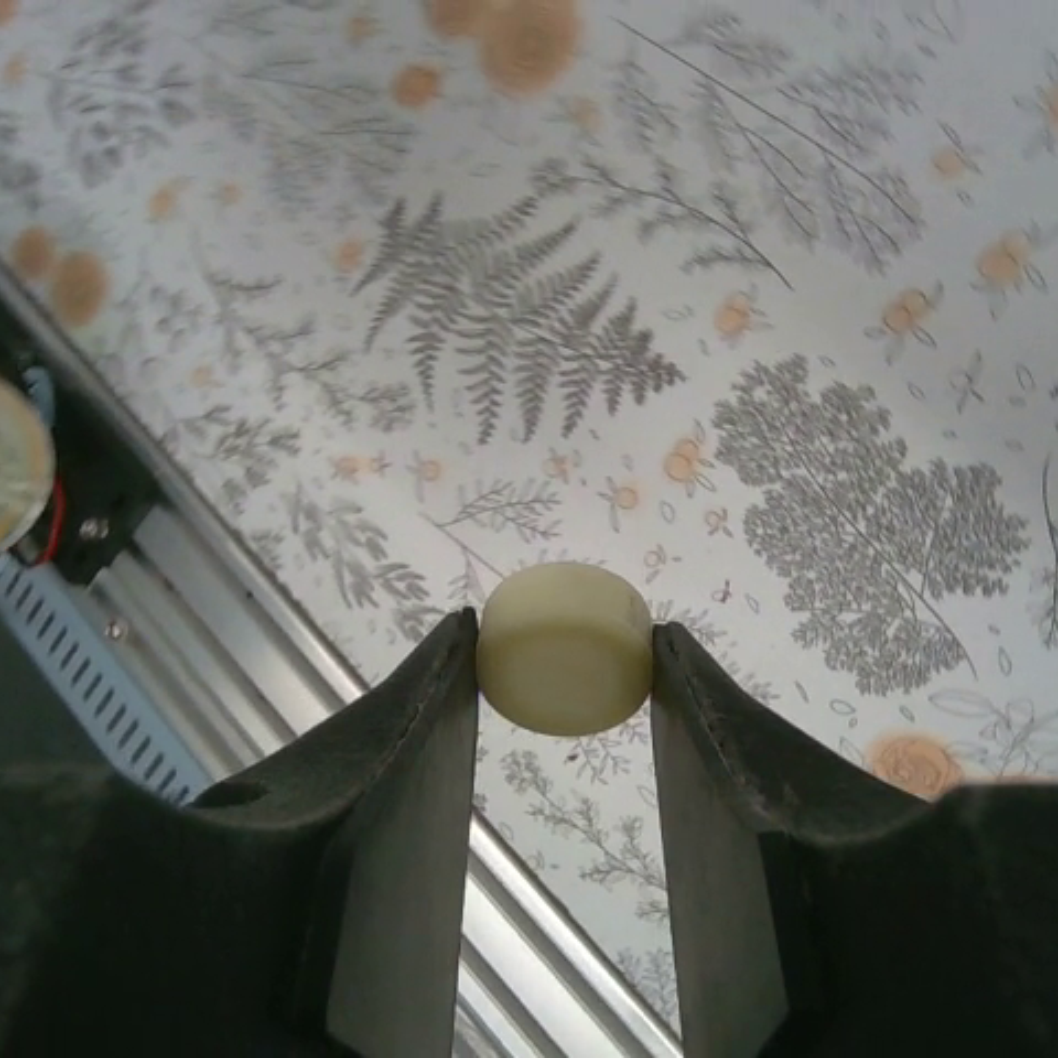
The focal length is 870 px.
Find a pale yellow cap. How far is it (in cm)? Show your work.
Pixel: (567, 644)
Opposite edges: (564, 563), (564, 737)
Size in the image = 737 - 563 = 174 px
Physical size ≈ 2.9 cm
Depth = focal length · physical size / size in the image = 870 · 2.9 / 174 = 14.5 cm
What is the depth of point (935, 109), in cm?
31.2
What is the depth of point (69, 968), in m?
0.035
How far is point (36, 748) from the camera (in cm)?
44.6
